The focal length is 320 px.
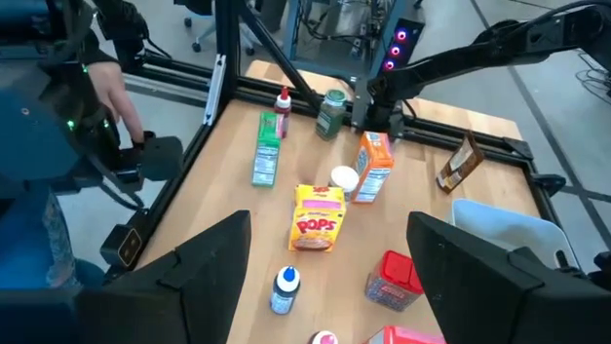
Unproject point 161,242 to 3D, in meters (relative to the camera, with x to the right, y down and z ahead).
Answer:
(-0.228, 0.111, 0.496)

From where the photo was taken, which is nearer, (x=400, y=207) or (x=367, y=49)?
(x=400, y=207)

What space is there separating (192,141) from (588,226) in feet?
7.408

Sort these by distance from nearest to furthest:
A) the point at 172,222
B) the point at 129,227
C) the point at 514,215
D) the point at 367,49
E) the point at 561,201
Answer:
the point at 129,227 < the point at 172,222 < the point at 514,215 < the point at 561,201 < the point at 367,49

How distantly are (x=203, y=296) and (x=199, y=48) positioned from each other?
8.585 feet

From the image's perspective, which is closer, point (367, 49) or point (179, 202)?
point (179, 202)

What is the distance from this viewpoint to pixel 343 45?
2.312m

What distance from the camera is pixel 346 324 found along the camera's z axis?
459 mm

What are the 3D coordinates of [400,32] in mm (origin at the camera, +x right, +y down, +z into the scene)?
(644, -950, 2153)

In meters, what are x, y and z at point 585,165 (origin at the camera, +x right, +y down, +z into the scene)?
(1.972, -0.047, 2.231)

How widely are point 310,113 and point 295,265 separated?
1.230 ft

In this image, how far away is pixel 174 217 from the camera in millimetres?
528

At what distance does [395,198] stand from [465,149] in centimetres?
16.5

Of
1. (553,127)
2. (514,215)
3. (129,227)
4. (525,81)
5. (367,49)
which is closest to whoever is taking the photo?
(129,227)

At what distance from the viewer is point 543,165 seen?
216.0 cm

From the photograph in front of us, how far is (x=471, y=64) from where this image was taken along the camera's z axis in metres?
0.493

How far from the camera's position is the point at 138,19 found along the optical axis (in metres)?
0.694

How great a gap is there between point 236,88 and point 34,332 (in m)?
0.764

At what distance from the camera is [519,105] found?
2.631m

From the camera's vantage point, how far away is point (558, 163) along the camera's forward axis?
2.203 metres

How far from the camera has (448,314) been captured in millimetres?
83

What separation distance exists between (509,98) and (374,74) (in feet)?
4.717
